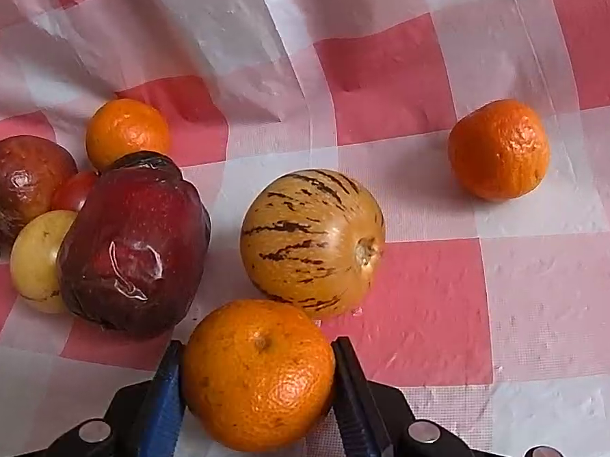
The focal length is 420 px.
Which of the shrivelled brown-red apple near (20,186) or the small orange mandarin near (127,135) does not have the other one to its right, from the camera's view?
the small orange mandarin

If a crop box centered on the big wrinkled dark-red apple near (136,255) were slid until it was centered on the shrivelled brown-red apple near (20,186), would it slide left or right?
left

A hand reaching in from which edge of the photo is more likely to knock the small orange mandarin near (127,135), right or left?
left

If the big wrinkled dark-red apple near (136,255) tows the pale yellow round fruit near (40,261) behind it, which way is the pair heading in the image, right or left?
right

If the image were mistakenly rotated 180 degrees, which side of centre would the pale yellow round fruit near (40,261) land on, left or right?
right

Applying a synthetic depth-of-field filter focused right near the lens, which would lose less detail, the shrivelled brown-red apple near (20,186) or the big wrinkled dark-red apple near (136,255)?
the big wrinkled dark-red apple

